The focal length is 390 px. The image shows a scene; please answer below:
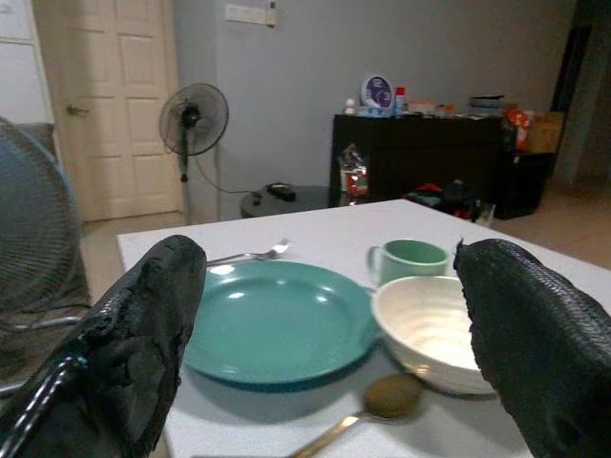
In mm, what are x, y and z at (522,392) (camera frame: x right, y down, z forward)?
(42, 32, 75)

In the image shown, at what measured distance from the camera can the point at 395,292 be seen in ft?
1.381

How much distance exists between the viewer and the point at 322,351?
0.388 meters

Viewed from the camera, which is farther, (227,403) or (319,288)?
(319,288)

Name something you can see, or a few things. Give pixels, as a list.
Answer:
- cream door (119, 96)
- dark sideboard (430, 153)

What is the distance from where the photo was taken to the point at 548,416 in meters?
0.067

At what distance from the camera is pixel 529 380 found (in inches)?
2.83

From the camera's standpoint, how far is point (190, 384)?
1.183ft

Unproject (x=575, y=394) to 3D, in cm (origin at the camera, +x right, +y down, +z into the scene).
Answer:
(4.2, 2.6, 6.1)

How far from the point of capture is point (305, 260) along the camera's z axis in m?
0.607

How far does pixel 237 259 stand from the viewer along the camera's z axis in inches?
23.86

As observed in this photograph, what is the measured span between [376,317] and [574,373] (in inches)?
12.49

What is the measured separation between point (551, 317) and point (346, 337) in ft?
1.161

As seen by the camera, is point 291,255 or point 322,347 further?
point 291,255

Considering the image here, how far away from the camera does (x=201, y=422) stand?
12.62 inches

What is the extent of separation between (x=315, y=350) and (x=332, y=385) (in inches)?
1.68

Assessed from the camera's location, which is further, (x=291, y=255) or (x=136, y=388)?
(x=291, y=255)

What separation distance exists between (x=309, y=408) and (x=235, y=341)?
0.113 metres
